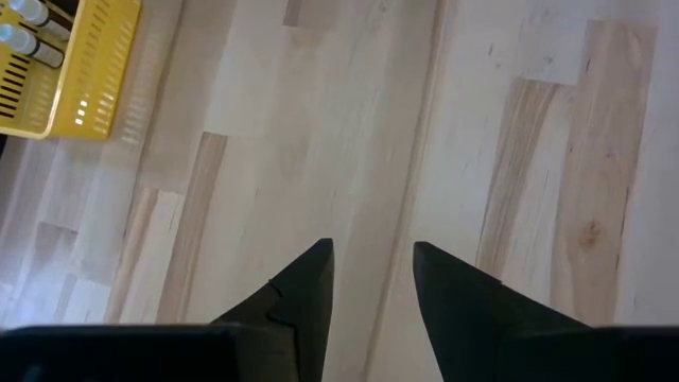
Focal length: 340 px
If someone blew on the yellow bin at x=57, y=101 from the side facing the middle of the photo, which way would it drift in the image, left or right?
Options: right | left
left
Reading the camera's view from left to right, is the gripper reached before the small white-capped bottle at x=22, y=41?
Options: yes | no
no
